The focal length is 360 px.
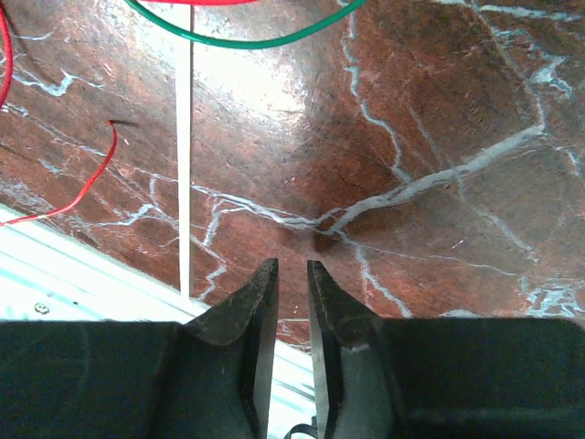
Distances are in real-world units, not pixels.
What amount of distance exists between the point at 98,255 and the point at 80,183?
1.95 inches

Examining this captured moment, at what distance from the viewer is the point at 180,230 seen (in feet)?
0.550

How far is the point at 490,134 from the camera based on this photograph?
4.35 inches

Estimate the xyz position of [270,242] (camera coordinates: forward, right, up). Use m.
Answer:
(0.161, -0.011, -0.009)

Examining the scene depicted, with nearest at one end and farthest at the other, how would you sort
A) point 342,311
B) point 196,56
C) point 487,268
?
1. point 342,311
2. point 196,56
3. point 487,268

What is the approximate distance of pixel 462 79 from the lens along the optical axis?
0.102 m

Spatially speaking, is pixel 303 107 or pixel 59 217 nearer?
pixel 303 107

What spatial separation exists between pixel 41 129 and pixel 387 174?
0.140m

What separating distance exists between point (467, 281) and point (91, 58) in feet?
0.547

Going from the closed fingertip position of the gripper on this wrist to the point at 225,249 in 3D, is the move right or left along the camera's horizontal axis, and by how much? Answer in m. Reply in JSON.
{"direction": "left", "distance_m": 0.027}

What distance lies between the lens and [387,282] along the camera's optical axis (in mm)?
161

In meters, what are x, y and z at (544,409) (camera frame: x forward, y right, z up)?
(0.029, 0.020, -0.015)

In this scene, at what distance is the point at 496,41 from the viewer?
0.311 feet

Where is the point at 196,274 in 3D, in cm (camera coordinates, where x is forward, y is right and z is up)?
(18.7, -5.1, -2.7)

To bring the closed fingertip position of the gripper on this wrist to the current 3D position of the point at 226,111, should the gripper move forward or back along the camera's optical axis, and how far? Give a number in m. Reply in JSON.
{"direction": "back", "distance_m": 0.025}

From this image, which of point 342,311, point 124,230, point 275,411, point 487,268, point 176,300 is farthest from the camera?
point 275,411

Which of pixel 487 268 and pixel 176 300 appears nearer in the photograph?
pixel 487 268

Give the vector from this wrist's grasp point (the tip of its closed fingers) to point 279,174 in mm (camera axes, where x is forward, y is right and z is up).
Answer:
(-13, 0, 36)

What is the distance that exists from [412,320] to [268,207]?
116mm

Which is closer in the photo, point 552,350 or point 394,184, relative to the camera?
point 552,350

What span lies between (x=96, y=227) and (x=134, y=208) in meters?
0.031

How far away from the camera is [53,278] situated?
217mm

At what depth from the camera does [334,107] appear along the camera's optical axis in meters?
0.115

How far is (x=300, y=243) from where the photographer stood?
0.515 ft

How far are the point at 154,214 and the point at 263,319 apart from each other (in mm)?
100

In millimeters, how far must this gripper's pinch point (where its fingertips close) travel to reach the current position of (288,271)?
22

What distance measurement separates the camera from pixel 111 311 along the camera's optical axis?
0.228m
